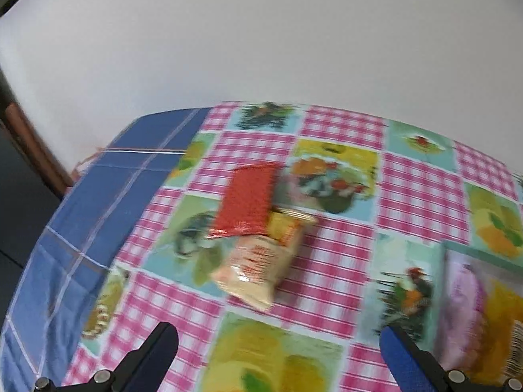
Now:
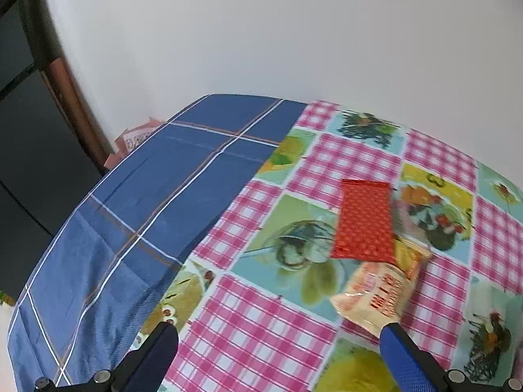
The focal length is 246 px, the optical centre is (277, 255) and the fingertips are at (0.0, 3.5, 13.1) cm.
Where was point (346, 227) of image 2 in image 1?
[225, 210]
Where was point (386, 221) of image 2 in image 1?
[264, 197]
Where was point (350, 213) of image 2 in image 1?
[231, 197]
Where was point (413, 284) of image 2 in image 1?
[291, 250]
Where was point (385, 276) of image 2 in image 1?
[253, 247]
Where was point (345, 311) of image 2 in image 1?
[226, 286]
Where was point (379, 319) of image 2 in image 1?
[251, 288]
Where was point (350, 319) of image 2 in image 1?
[232, 293]
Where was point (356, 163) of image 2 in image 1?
[250, 151]
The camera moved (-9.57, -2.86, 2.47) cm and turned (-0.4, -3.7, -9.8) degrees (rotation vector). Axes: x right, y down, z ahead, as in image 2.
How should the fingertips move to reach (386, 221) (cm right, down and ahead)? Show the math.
Match in image 1: (264, 197)
Lens distortion: too large to triangulate
Depth: about 22.3 cm
Right of the camera: about 10.7 cm
Down from the camera: about -3.3 cm
From the fingertips = (right, down, depth) - fingertips = (10.7, -3.3, 22.3) - (0.0, 3.5, 13.1) = (10.7, -6.8, 9.2) cm
Between the fingers? no
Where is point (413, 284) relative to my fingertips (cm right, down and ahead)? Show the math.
Match in image 1: (291, 250)
Lens distortion: too large to triangulate
Depth: about 19.7 cm
Right of the camera: about 12.3 cm
Down from the camera: about 2.6 cm
From the fingertips = (right, down, depth) - fingertips = (12.3, 2.6, 19.7) - (0.0, 3.5, 13.1) = (12.3, -0.9, 6.6) cm
Between the fingers? no
